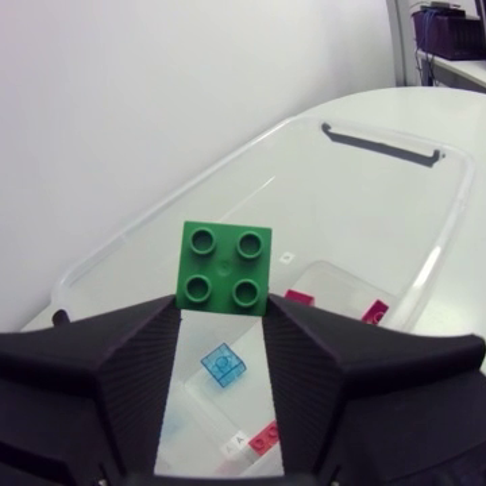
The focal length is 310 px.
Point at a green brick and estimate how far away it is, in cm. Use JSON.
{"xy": [228, 267], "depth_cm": 10.3}
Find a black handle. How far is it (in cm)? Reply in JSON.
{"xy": [402, 154], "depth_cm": 22.2}
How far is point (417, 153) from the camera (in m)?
0.209
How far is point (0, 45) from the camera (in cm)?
29.4
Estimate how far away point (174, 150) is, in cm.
56.1
